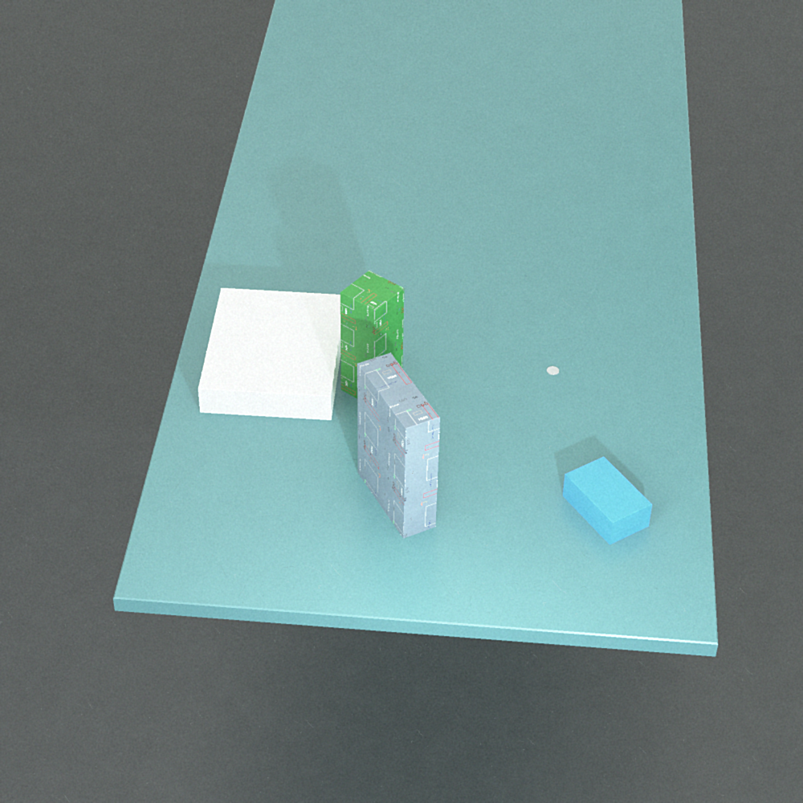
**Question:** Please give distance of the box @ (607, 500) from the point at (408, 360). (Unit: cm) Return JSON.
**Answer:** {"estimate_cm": 47}

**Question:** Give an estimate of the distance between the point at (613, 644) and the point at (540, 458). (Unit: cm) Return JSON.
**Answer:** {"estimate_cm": 37}

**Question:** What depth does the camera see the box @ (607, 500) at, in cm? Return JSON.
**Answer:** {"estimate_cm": 267}

